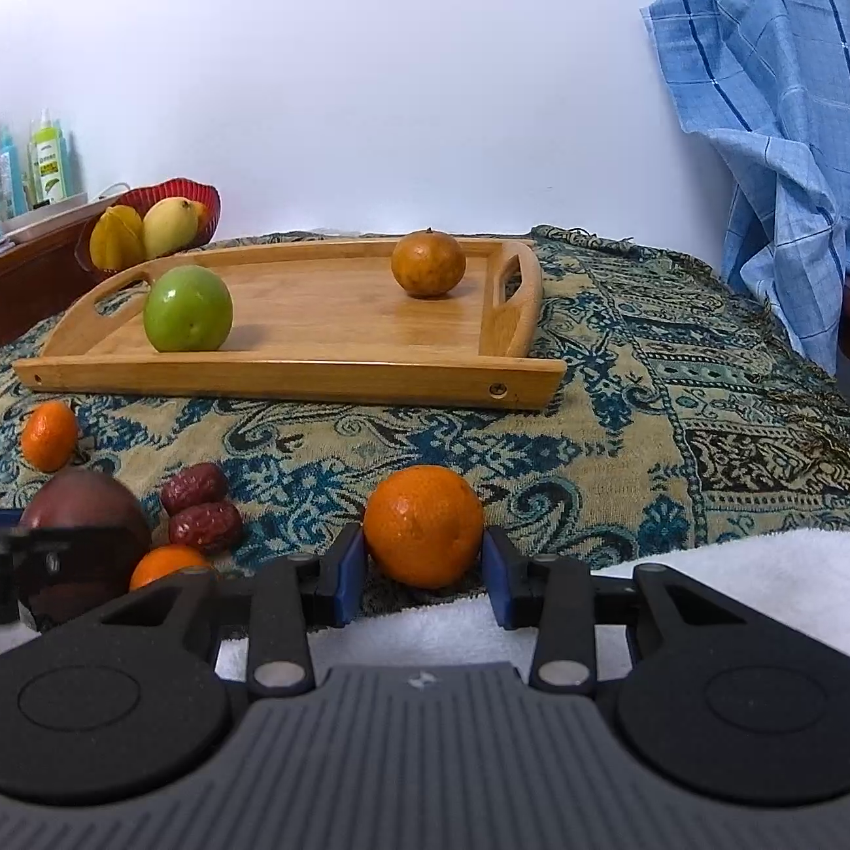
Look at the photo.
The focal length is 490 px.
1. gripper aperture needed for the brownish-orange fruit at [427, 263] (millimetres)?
About 54 millimetres, judging by the image.
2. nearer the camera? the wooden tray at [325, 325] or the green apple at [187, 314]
I'd say the green apple.
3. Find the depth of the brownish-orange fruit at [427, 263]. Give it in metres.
It's 0.330 metres away.
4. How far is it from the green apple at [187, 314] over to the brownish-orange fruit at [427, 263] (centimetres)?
Roughly 16.5 centimetres in a straight line.
